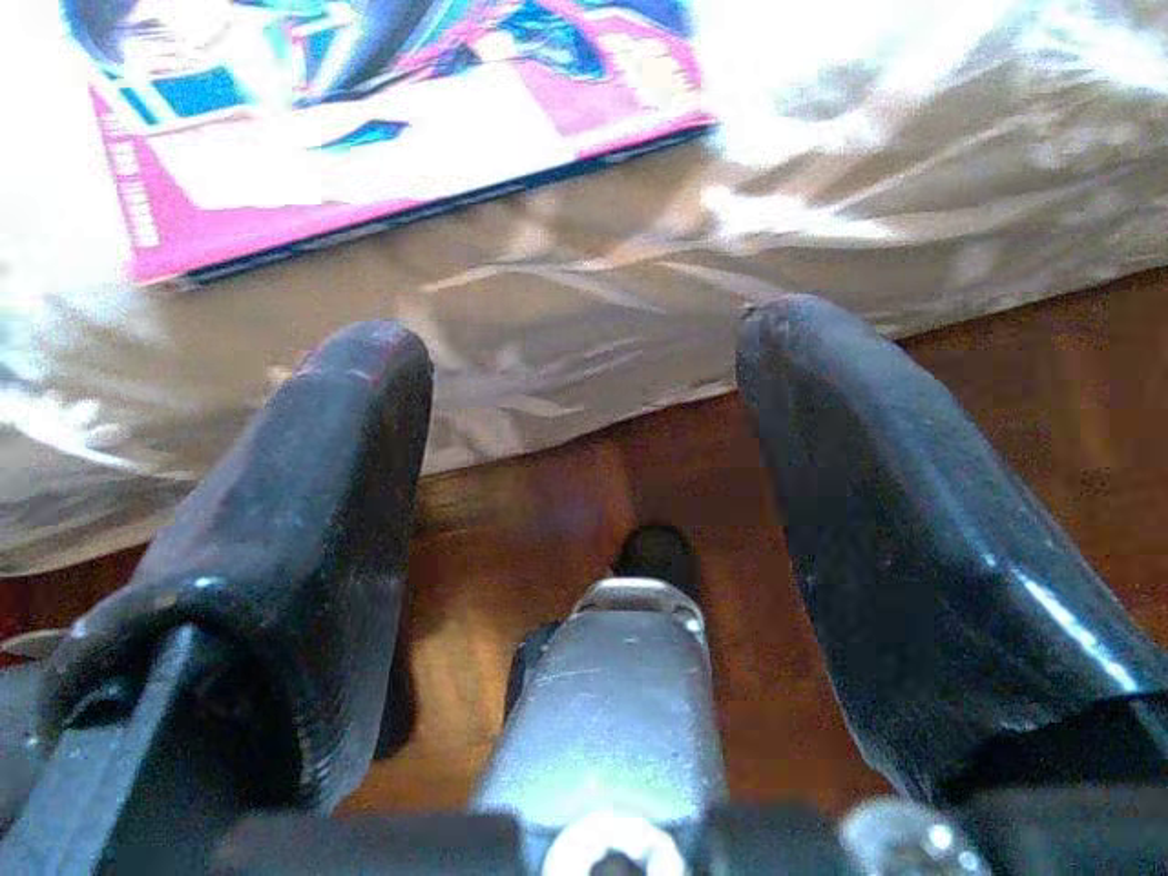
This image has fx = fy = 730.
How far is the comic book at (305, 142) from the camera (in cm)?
27.3
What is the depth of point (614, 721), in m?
0.19
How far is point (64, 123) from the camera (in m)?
0.27
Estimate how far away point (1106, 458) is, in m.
0.65
